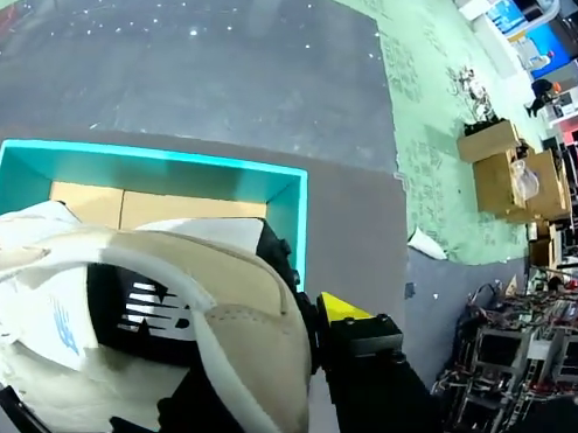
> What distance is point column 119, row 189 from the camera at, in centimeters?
29.0
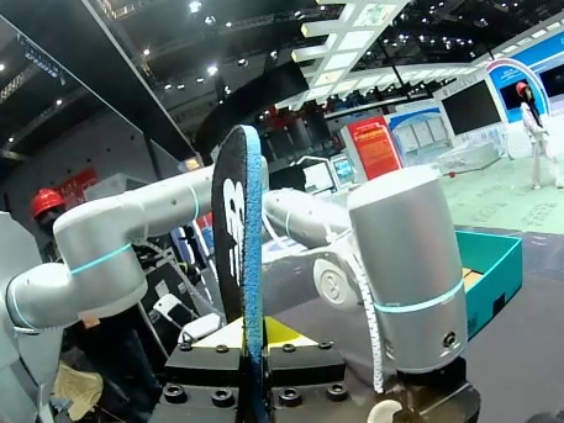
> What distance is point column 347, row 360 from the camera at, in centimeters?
58.3
